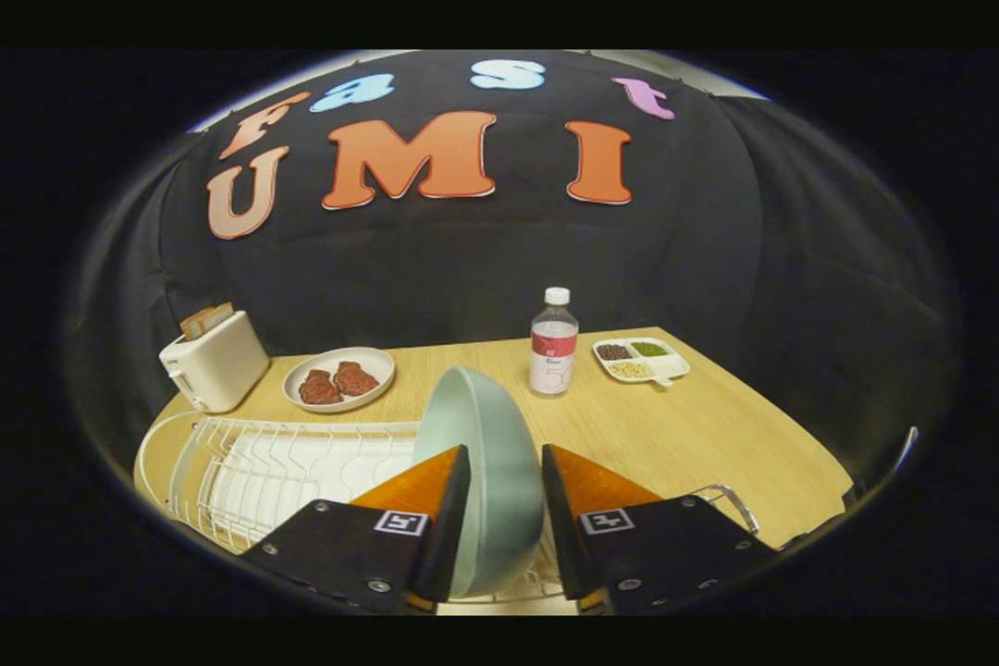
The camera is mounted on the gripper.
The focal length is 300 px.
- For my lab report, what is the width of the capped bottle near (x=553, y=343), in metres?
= 0.057
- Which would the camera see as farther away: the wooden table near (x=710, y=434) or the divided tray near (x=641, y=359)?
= divided tray
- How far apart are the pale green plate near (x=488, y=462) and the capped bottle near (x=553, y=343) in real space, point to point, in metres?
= 0.270
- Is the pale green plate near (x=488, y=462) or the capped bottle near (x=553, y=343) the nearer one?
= pale green plate
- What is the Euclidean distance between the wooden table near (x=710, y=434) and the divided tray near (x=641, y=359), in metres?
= 0.204
